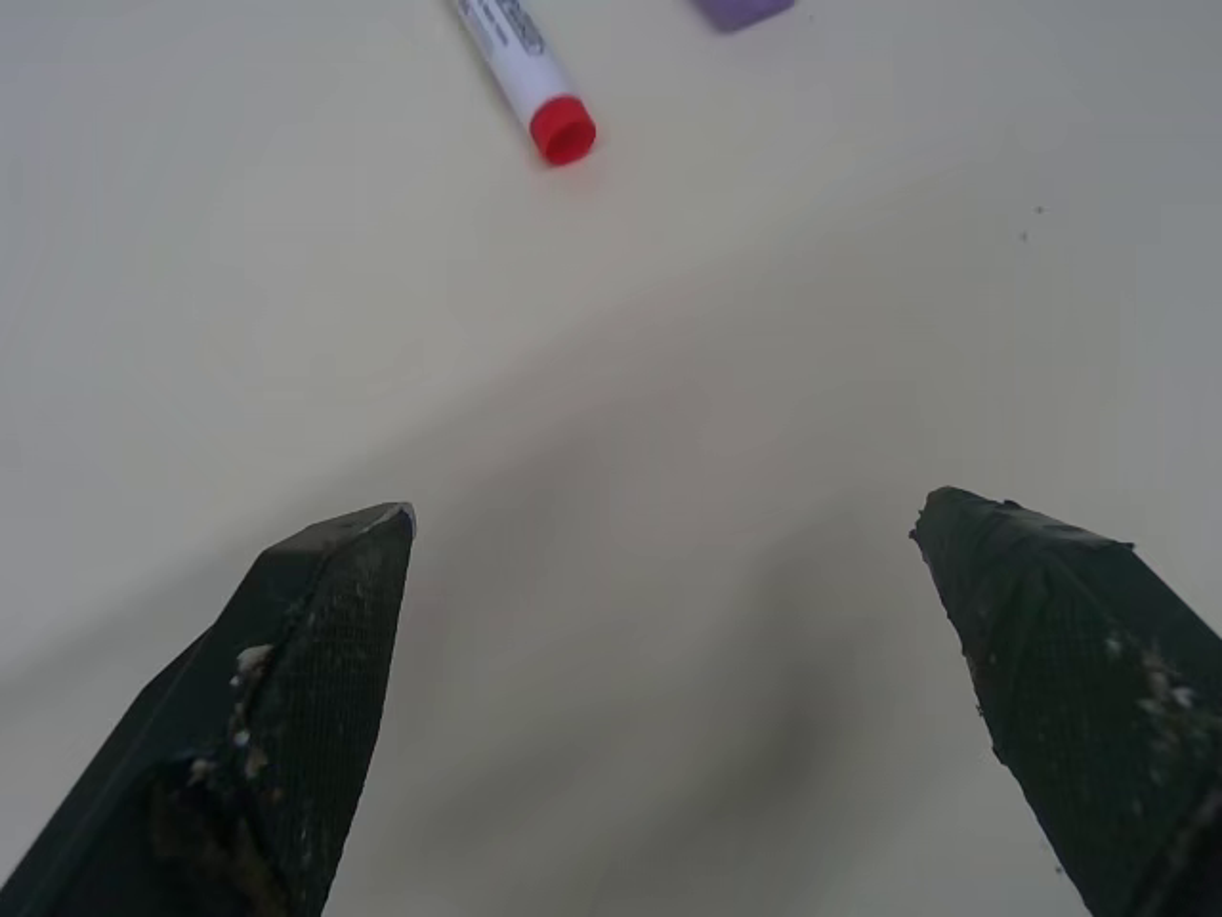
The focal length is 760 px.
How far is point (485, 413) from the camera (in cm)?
14.9
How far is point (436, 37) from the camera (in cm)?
18.1
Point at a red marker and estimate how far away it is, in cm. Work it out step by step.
Pixel: (520, 63)
Edges: (500, 89), (553, 58)
Apparent span = √((553 − 500)² + (89 − 58)²) = 61 px
Actual span ≈ 1.4 cm
Distance from the camera = focal length × actual span / apparent span = 760 × 1.4 / 61 = 17.4 cm
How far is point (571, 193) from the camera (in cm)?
16.8
